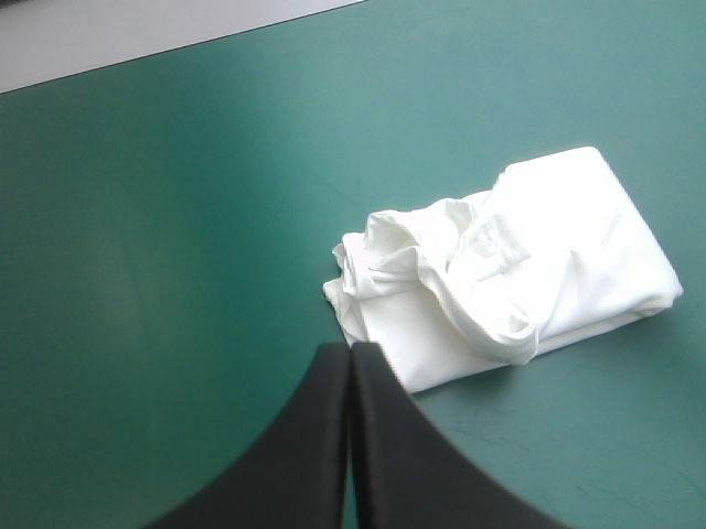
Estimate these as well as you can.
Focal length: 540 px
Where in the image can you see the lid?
not in view
What's the depth of the surface at (307,204) in this frame?
52.3 cm
Give the pixel coordinates of the T-shirt.
(519,277)
